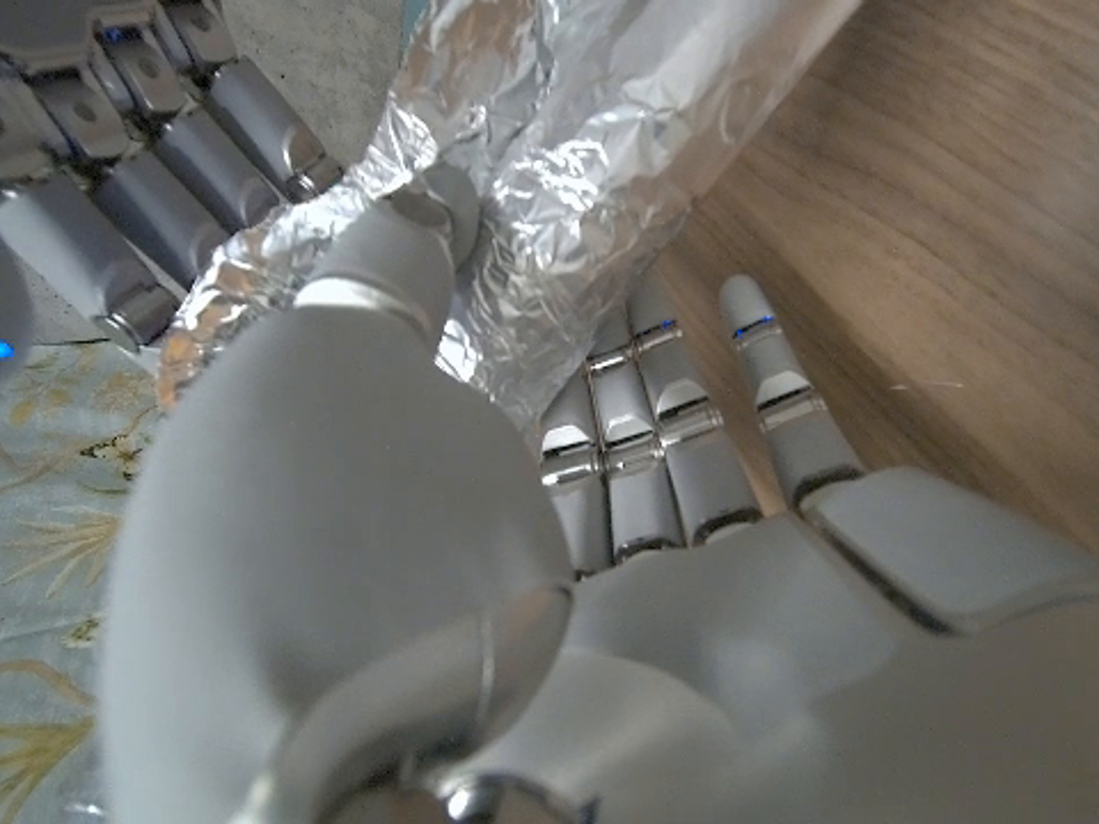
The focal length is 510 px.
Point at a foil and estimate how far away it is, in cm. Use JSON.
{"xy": [594, 101], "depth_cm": 10.5}
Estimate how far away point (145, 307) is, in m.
0.139
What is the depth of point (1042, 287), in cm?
14.7
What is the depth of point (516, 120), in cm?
11.3
